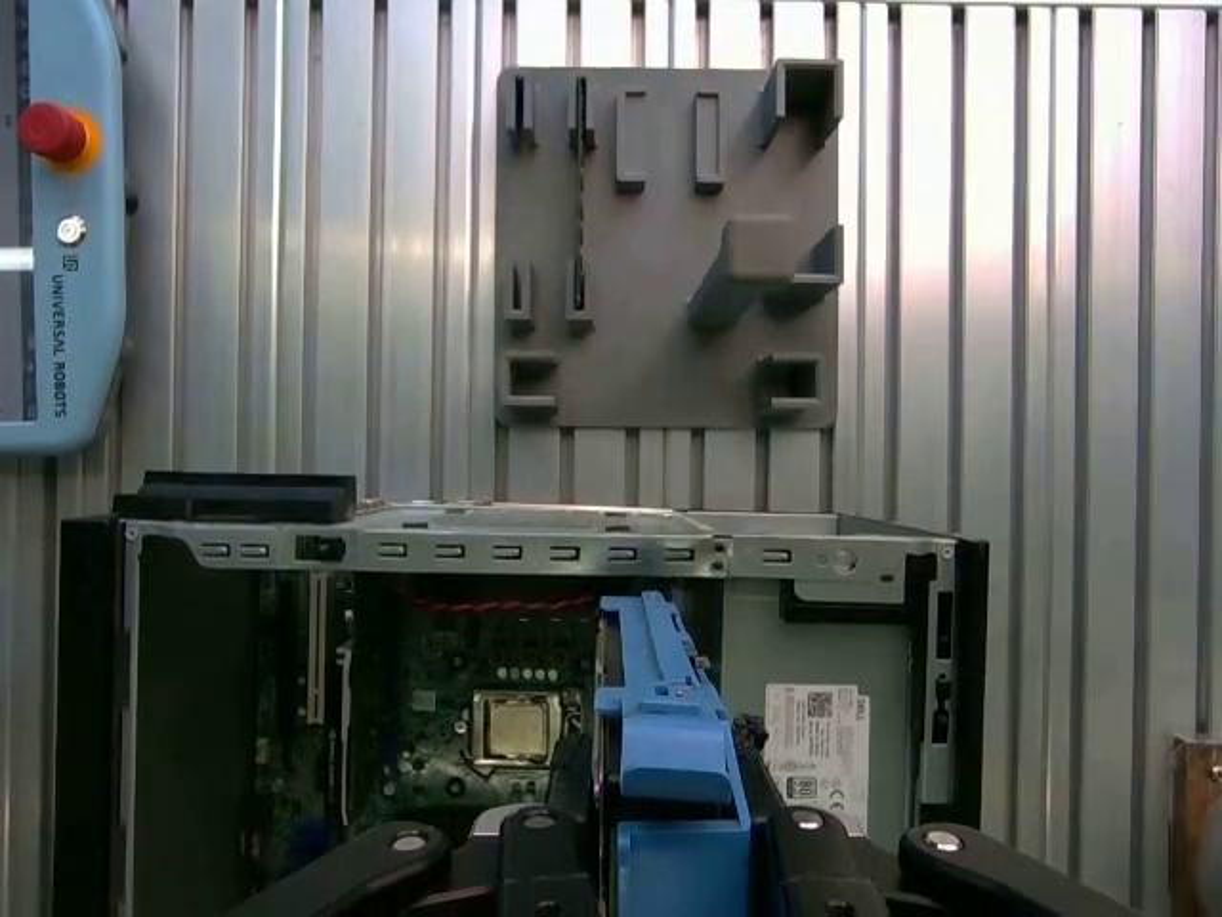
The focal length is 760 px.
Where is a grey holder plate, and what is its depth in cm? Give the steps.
Position in the image: (669, 234)
Endpoints: (669, 71), (669, 426)
Span in the image = 426 - 71 = 355 px
Physical span ~ 21.3 cm
Depth = focal length * physical span / span in the image = 760 * 21.3 / 355 = 45.6 cm
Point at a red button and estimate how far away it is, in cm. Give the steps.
Position in the image: (52, 132)
Endpoints: (42, 155), (64, 107)
Span in the image = sqrt((64 - 42)**2 + (155 - 107)**2) = 53 px
Physical span ~ 2.9 cm
Depth = focal length * physical span / span in the image = 760 * 2.9 / 53 = 41.6 cm
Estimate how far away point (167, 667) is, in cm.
32.3
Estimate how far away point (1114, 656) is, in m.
0.463
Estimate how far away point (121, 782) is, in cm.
29.3
